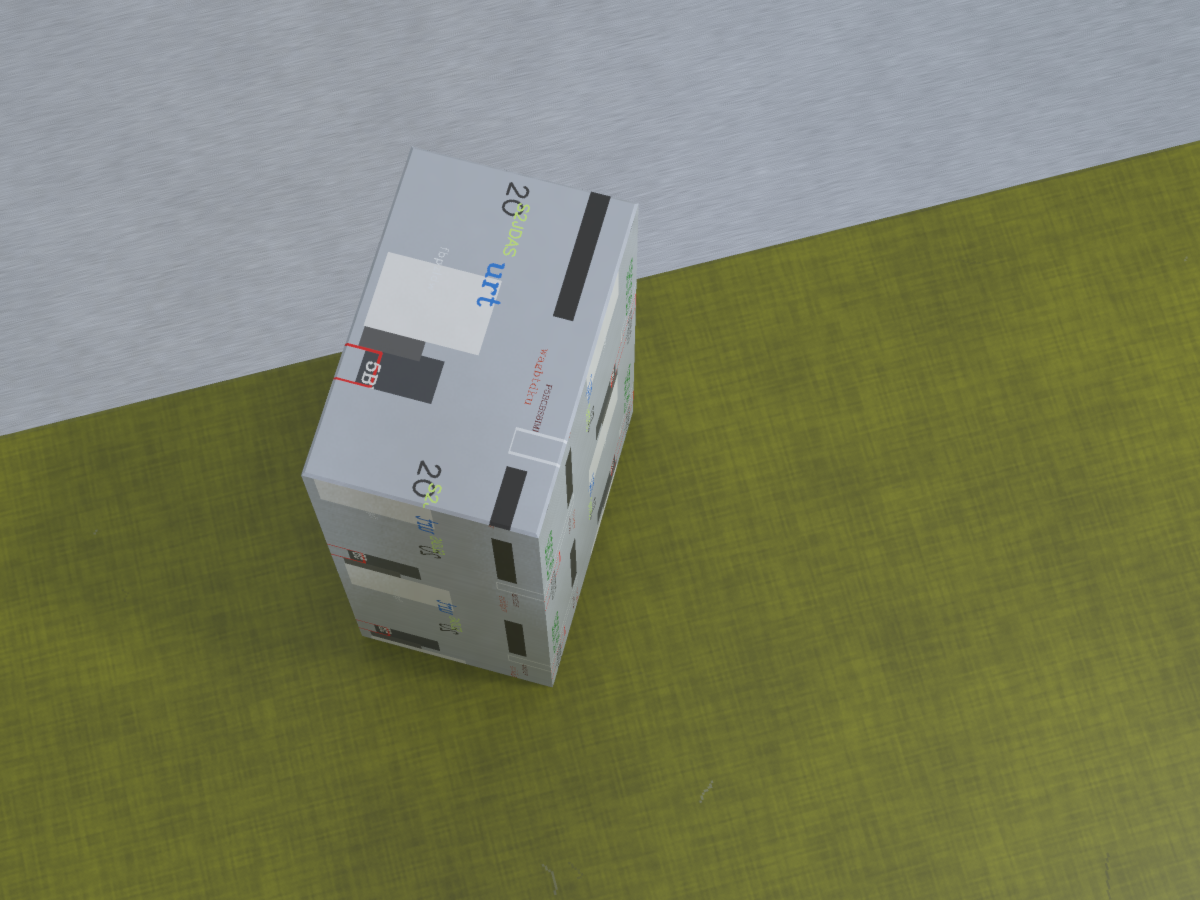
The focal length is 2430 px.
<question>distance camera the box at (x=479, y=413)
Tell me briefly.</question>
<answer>About 59.5 cm.</answer>
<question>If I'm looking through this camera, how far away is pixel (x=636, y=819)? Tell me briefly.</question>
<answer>Estimated at 71.9 cm.</answer>
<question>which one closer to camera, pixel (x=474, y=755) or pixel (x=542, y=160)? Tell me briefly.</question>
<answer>Pixel (x=474, y=755) sits closer.</answer>
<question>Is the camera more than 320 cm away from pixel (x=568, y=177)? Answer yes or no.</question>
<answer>No.</answer>
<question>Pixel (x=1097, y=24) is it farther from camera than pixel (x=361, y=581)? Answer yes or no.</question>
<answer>Yes.</answer>
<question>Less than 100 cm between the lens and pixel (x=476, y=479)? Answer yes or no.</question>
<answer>Yes.</answer>
